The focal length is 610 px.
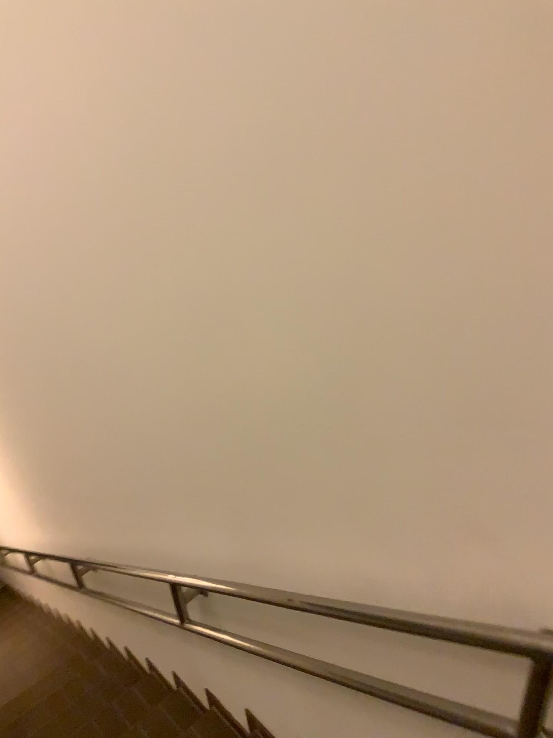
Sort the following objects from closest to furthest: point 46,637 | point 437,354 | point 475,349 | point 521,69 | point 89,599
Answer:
point 521,69 < point 475,349 < point 437,354 < point 89,599 < point 46,637

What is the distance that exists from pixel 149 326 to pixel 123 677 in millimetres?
2394

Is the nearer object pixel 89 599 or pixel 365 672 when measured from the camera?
pixel 365 672

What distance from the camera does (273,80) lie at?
32.2 inches

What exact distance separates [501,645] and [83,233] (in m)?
1.23

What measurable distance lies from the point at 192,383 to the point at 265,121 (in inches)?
26.3

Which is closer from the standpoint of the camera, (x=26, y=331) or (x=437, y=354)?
(x=437, y=354)

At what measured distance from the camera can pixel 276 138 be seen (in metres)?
0.86

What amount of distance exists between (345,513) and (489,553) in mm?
304

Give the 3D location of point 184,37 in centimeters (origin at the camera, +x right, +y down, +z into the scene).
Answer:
(-14, -48, 92)

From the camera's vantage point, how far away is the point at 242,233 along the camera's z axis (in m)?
1.01

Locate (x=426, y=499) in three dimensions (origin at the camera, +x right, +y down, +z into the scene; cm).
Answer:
(23, 21, 94)

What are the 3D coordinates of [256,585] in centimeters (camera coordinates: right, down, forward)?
(-5, 58, 158)

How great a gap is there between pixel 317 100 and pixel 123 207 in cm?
63

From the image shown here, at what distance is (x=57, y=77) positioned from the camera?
1.26 metres

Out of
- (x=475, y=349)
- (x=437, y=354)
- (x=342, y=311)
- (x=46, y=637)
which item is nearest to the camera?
(x=475, y=349)

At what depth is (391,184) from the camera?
2.44 ft

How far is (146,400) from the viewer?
1622 millimetres

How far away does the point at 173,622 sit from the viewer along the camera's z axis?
2.25 m

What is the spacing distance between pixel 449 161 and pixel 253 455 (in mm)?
796

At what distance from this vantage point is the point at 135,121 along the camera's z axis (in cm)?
111

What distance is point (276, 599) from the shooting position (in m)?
1.47

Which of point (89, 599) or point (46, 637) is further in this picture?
point (46, 637)
